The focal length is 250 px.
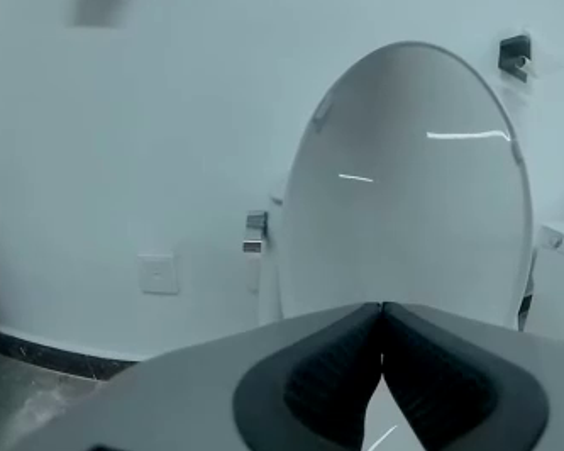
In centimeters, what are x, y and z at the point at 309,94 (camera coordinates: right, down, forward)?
(4.4, -27.9, 50.9)

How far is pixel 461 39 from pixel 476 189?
56.3cm

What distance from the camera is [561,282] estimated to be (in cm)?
52.8

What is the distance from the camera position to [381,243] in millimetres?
270

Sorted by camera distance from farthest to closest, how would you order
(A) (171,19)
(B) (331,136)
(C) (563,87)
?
(C) (563,87), (A) (171,19), (B) (331,136)

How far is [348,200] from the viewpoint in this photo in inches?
10.23

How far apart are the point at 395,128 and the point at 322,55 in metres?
0.351

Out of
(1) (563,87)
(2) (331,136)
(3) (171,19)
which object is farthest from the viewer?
(1) (563,87)

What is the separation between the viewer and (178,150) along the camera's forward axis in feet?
1.756

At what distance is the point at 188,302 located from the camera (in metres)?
0.633

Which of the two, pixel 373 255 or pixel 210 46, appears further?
pixel 210 46

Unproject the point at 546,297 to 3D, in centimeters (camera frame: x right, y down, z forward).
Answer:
(89.6, 32.0, 59.4)

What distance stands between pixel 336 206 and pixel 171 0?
566mm

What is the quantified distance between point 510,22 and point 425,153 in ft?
2.624

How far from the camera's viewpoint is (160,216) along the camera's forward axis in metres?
0.573

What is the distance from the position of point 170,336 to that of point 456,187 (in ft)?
2.331

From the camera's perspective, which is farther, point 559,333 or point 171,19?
point 559,333

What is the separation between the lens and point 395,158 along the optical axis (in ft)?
0.847

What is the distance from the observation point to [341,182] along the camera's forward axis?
0.843ft

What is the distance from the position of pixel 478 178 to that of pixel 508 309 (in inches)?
8.07

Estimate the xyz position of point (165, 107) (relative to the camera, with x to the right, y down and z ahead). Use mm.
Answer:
(-251, -226, 509)

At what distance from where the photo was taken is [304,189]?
253 millimetres

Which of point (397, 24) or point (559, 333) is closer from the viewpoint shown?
point (397, 24)
